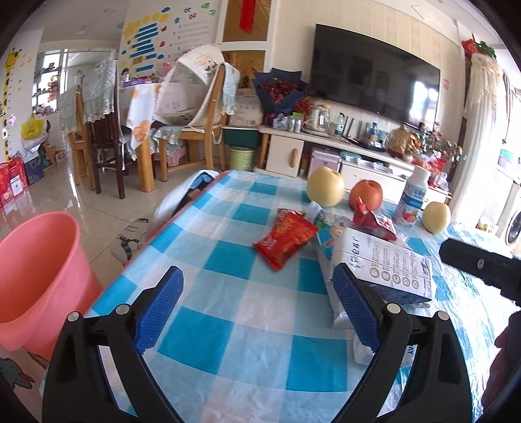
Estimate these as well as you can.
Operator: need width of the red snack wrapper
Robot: Roughly 4 centimeters.
